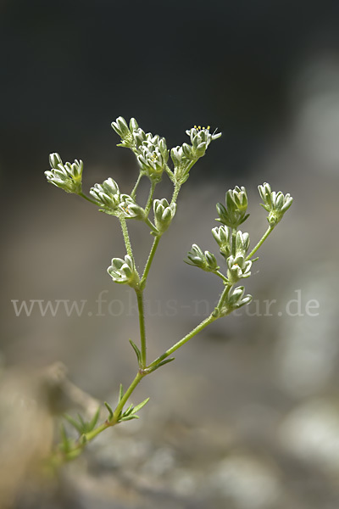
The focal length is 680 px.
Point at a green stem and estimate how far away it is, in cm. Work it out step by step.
Position in the image: (195, 329)
Opposite edges: (147, 367), (231, 286)
Size in the image = √((231 - 147)² + (367 - 286)²) = 117 px
Actual size ≈ 2.4 cm
Distance from the camera = focal length · actual size / size in the image = 680 · 2.4 / 117 = 13.9 cm
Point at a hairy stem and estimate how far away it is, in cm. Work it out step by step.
Position in the image: (141, 327)
Opposite edges: (138, 289), (143, 368)
Size in the image = √((143 - 138)² + (368 - 289)²) = 79 px
Actual size ≈ 1.6 cm
Distance from the camera = focal length · actual size / size in the image = 680 · 1.6 / 79 = 13.8 cm
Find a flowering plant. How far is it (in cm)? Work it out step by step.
Position in the image: (157, 226)
Opposite edges: (73, 457), (195, 126)
Size in the image = √((195 - 73)² + (457 - 126)²) = 353 px
Actual size ≈ 7.3 cm
Distance from the camera = focal length · actual size / size in the image = 680 · 7.3 / 353 = 14.1 cm
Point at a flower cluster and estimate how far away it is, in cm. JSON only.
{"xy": [111, 198], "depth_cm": 14.1}
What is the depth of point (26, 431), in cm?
19.0
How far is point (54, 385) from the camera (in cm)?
21.3
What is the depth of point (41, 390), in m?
0.21
